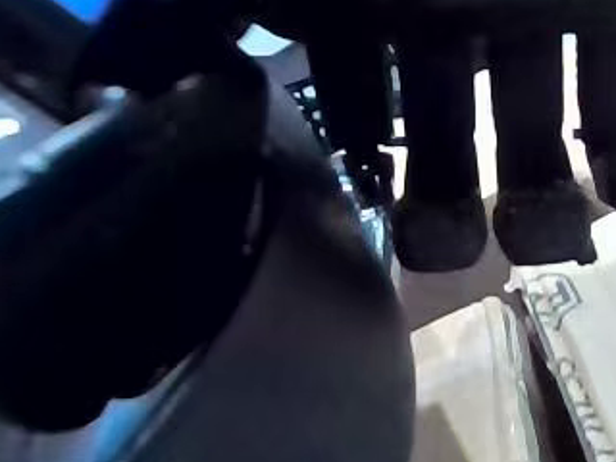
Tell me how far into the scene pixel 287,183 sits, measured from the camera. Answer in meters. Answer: Estimated at 0.074m.
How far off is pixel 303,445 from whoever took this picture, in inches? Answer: It's 3.0in away.
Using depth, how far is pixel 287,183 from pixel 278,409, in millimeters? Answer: Around 26mm.
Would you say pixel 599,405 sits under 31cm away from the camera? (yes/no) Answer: yes
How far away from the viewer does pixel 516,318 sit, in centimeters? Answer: Around 21.4cm.
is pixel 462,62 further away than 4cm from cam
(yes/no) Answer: yes
